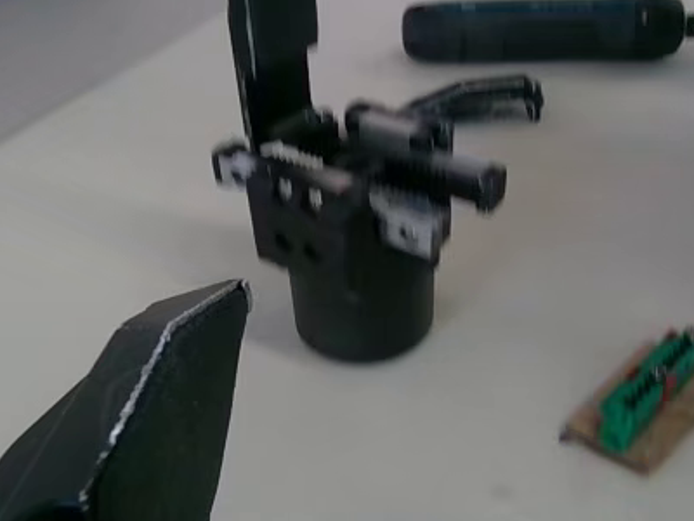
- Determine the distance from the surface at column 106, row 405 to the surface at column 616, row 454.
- 156 mm
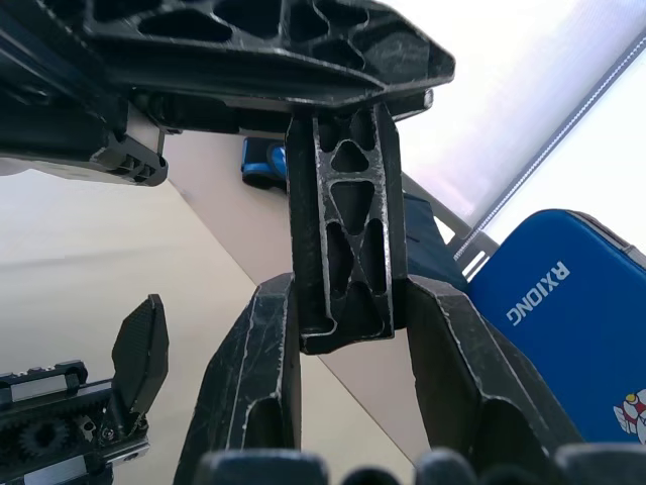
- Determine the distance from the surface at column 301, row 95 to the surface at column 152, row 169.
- 51 mm
